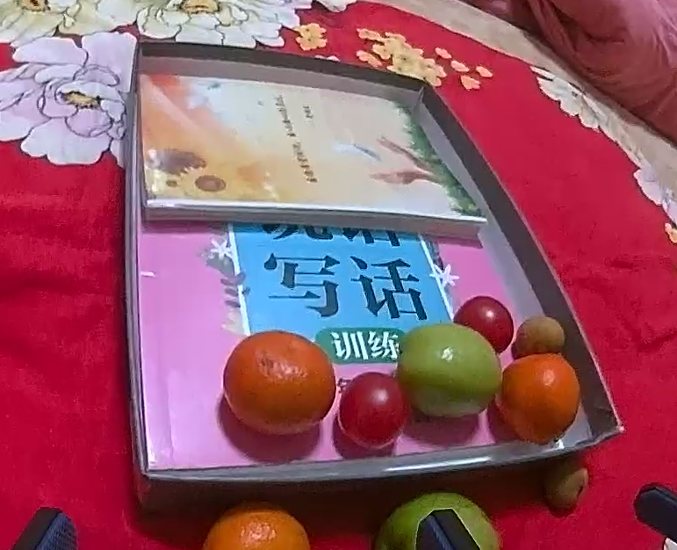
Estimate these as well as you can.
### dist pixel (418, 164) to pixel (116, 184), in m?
roughly 0.193 metres

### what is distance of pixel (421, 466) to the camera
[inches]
roughly 7.3 inches

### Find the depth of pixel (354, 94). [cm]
roughly 39.9 centimetres

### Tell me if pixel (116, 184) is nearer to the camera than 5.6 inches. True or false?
false

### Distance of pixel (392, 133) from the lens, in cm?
roughly 37.8 centimetres

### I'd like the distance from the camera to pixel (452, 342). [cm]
roughly 22.4 centimetres

